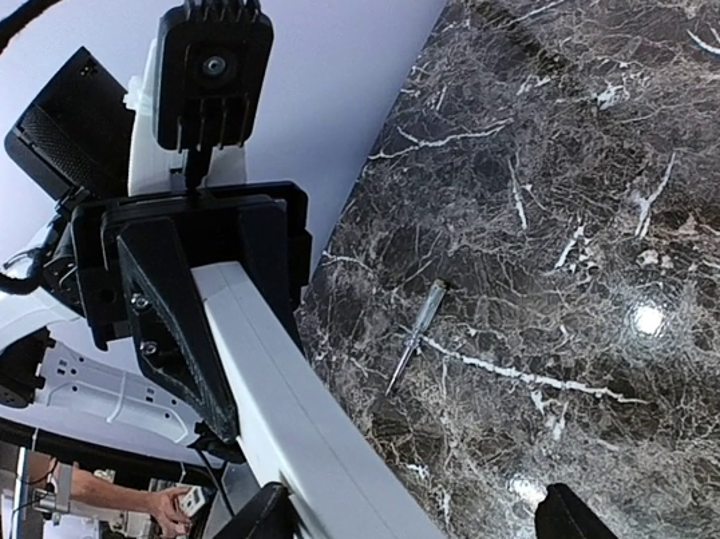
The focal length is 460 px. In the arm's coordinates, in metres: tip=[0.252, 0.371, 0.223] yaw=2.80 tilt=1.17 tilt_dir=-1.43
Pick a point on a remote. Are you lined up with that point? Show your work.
Remote: pixel (288, 408)
Going straight down, the gripper lands at: (417, 507)
Gap right in the picture ≈ -0.015 m
Gap up in the picture ≈ 0.021 m
Picture right, in the arm's axes = (cos(yaw), sin(yaw)) = (cos(2.80), sin(2.80)) = (-0.942, 0.335)
Picture up, in the arm's axes = (-sin(yaw), cos(yaw)) = (-0.335, -0.942)
Move = gap right × picture right + gap up × picture up = -0.015 × (-0.942, 0.335) + 0.021 × (-0.335, -0.942) = (0.007, -0.025) m
Target = tip + move = (0.252, 0.371) + (0.007, -0.025) = (0.259, 0.346) m
Length of the move = √(0.007² + (-0.025)²) = 0.026 m
Lined up (within 0.02 m)? 0.026 ≥ 0.02, so no
